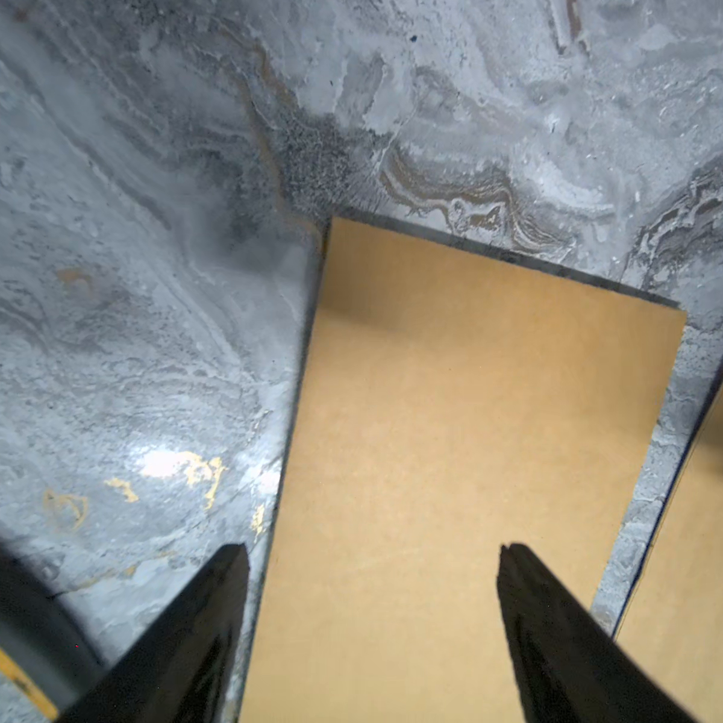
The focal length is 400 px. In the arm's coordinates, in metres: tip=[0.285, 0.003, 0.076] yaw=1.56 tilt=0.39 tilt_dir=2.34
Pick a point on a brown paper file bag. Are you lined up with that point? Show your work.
Brown paper file bag: pixel (485, 378)
Spot straight below the gripper: (331, 447)
Offset right in the picture: about 0.065 m
Offset up in the picture: about 0.021 m
Picture right, in the arm's axes = (cos(yaw), sin(yaw)) = (cos(1.56), sin(1.56)) = (0.011, 1.000)
Picture up, in the arm's axes = (-sin(yaw), cos(yaw)) = (-1.000, 0.011)
Move = offset right * picture right + offset up * picture up = 0.065 * (0.011, 1.000) + 0.021 * (-1.000, 0.011) = (-0.020, 0.065) m
Goal = tip + move = (0.285, 0.003) + (-0.020, 0.065) = (0.265, 0.068) m
Length of the move = sqrt((-0.020)^2 + 0.065^2) = 0.068 m
Lined up (within 0.02 m)? 0.068 >= 0.02, so no
